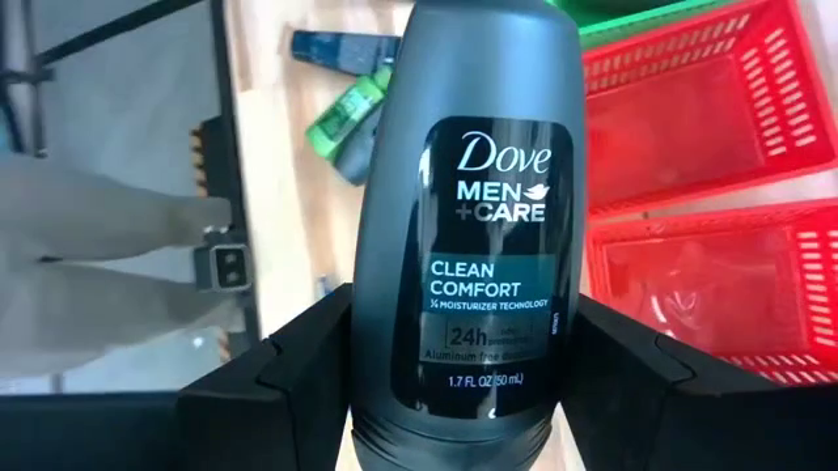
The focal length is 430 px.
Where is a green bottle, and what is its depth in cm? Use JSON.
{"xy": [345, 115], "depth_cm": 38.0}
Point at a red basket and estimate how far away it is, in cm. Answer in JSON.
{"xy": [711, 124], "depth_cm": 31.1}
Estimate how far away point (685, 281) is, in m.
0.313
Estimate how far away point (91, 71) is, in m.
1.739
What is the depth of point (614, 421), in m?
0.073
